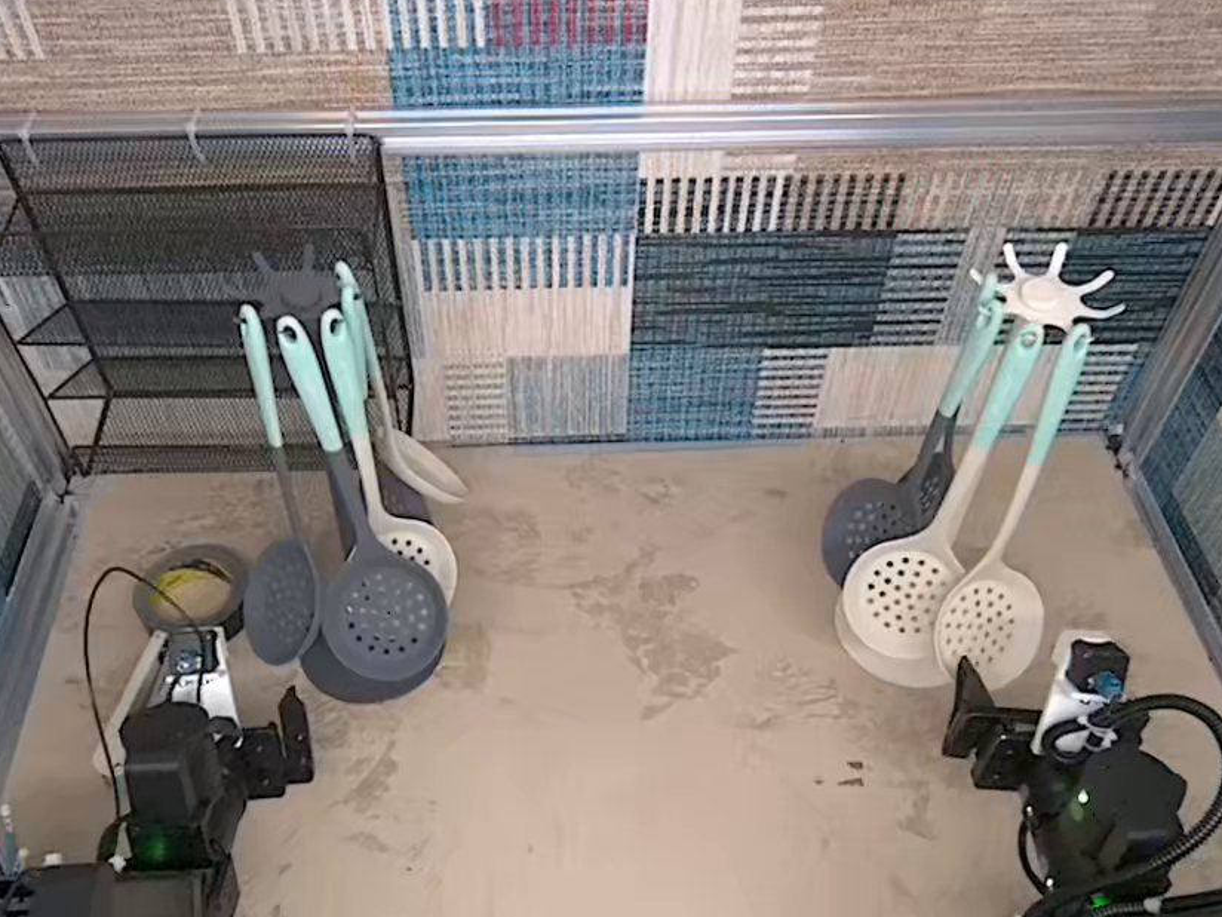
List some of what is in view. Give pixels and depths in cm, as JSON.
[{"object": "white skimmer", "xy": [414, 552], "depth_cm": 95.4}, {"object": "grey utensil rack stand", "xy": [300, 293], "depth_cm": 76.2}, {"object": "white skimmer mint handle", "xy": [424, 469], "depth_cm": 106.5}, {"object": "grey skimmer", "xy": [285, 589], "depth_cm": 93.4}, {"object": "black mesh shelf rack", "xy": [123, 261], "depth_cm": 108.2}]
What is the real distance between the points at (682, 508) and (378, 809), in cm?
44.7
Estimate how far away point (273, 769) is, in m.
0.867
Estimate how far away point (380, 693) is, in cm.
104.3
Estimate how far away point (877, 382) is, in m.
1.212
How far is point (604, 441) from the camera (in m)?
1.272
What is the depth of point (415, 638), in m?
0.920
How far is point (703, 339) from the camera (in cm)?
117.0
